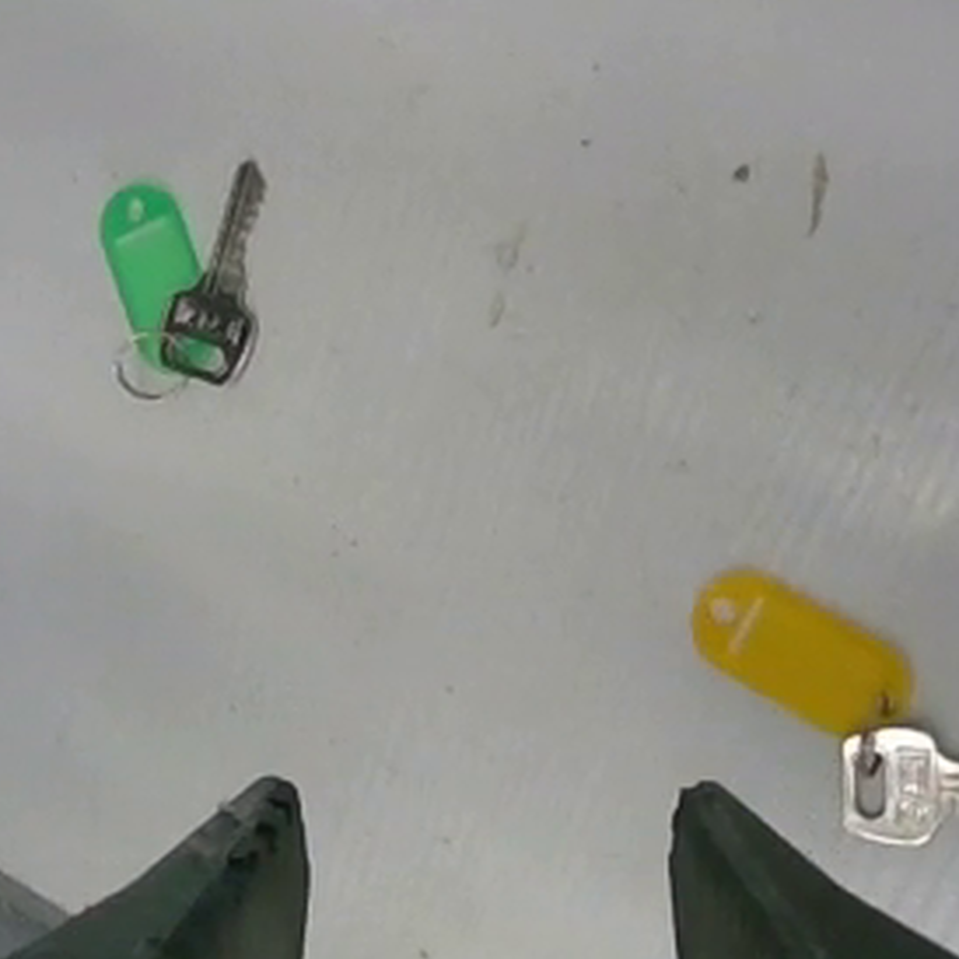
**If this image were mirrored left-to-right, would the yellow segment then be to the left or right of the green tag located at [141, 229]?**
left

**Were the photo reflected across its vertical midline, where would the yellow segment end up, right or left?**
left

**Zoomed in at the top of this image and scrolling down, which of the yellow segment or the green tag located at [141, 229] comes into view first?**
the green tag

